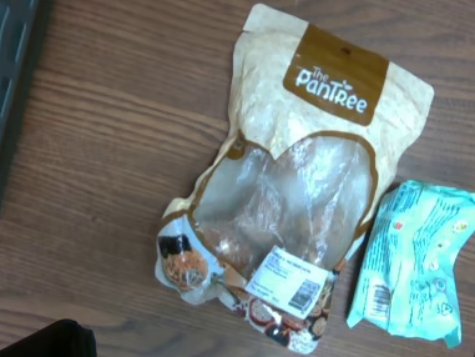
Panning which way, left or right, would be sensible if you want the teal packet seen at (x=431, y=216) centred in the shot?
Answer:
right
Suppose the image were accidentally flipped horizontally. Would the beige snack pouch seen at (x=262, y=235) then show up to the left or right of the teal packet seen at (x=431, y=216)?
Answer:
right
